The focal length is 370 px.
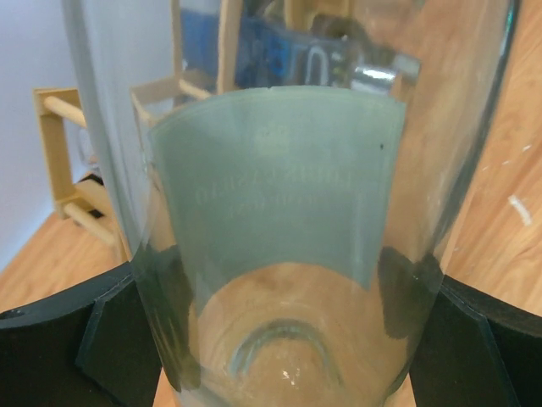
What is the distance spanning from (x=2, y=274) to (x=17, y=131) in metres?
0.245

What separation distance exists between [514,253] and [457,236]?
0.171ft

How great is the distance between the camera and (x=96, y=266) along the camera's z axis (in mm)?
550

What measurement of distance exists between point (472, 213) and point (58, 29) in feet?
2.015

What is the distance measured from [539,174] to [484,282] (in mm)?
127

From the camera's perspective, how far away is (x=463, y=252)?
354 millimetres

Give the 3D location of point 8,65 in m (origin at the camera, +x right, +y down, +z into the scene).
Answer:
(-0.370, -0.194, 0.531)

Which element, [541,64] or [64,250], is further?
[64,250]

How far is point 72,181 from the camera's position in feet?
1.246

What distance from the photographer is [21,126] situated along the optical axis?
0.576 metres

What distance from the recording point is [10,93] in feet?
1.797

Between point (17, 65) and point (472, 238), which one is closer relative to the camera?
point (472, 238)

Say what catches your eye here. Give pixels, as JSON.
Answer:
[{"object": "bottle", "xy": [289, 195]}]

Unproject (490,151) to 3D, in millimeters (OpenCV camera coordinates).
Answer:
(238, -57, 383)

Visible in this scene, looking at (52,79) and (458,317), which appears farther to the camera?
(52,79)

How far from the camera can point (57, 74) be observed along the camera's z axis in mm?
578

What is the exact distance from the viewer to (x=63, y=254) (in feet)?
1.936

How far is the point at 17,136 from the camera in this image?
0.578 meters
